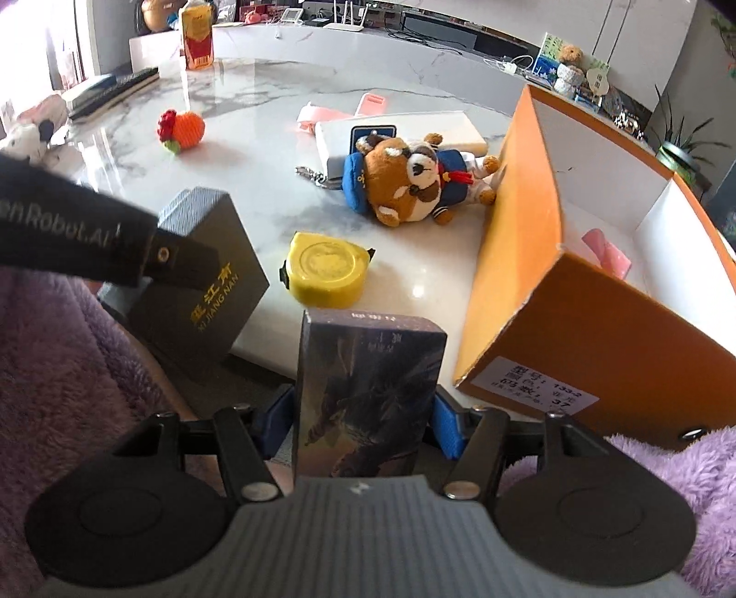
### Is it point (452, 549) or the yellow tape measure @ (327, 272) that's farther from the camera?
the yellow tape measure @ (327, 272)

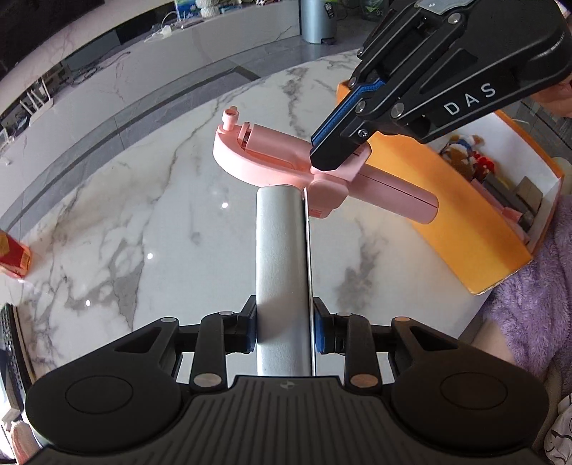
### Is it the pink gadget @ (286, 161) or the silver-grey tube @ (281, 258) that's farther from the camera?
the pink gadget

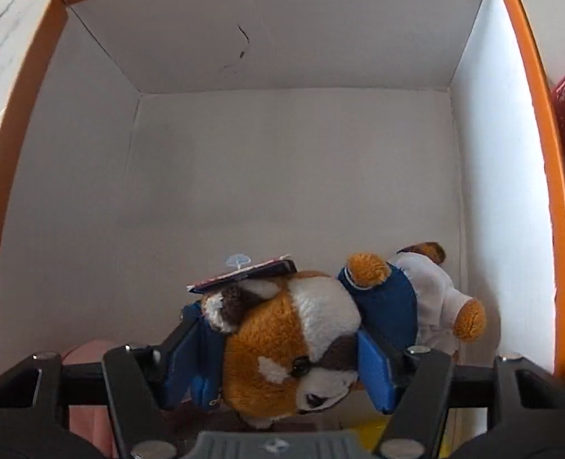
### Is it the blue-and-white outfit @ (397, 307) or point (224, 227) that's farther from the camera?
point (224, 227)

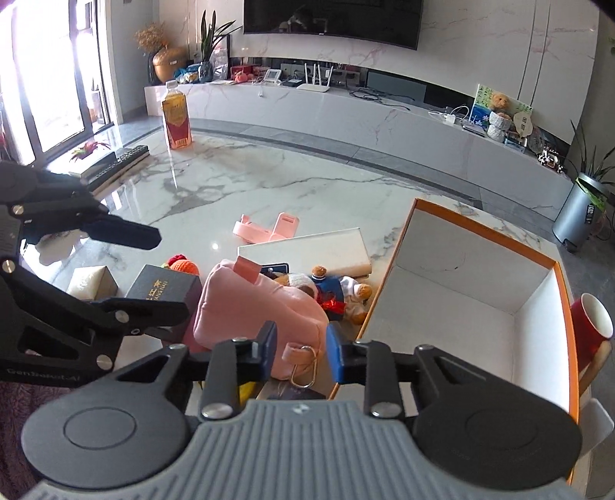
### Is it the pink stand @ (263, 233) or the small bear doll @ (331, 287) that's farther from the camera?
the pink stand

